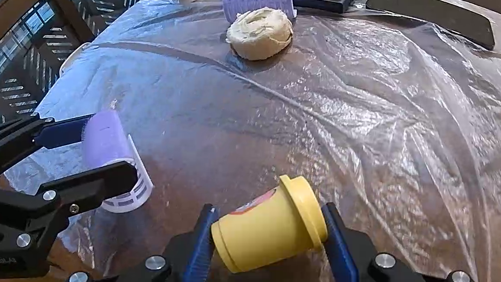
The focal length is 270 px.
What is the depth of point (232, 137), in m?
0.185
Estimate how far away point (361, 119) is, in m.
0.172
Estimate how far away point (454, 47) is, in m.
0.192
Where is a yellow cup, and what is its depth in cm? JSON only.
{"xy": [268, 231], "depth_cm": 10.1}
